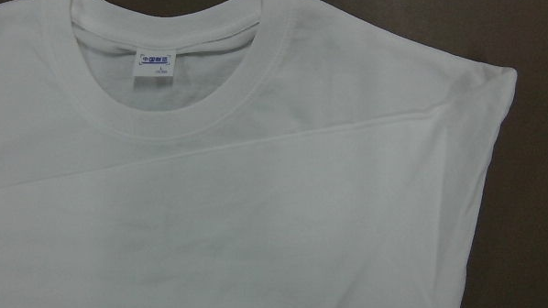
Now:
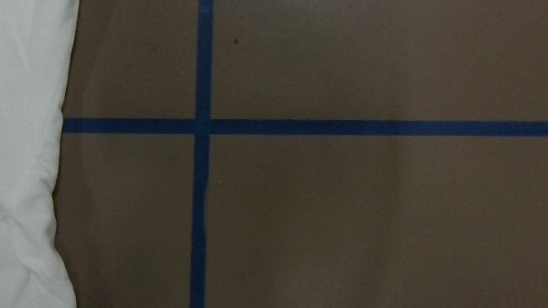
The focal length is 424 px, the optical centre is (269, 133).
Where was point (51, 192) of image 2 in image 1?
out of view
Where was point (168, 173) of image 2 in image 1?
out of view
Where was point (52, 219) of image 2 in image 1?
out of view
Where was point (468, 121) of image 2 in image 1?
out of view
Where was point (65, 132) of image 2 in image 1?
out of view
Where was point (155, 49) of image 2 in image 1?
[538, 288]
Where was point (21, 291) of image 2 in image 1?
out of view
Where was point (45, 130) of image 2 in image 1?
out of view
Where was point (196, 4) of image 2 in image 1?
out of view
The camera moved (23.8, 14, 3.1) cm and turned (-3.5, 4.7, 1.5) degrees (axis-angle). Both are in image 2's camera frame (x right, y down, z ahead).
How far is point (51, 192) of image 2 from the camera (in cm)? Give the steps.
Match in image 1: out of view, so can't triangulate
Depth by eye: about 27.2 cm
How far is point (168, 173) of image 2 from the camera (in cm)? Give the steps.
Match in image 1: out of view, so can't triangulate
Depth by eye: about 27.7 cm
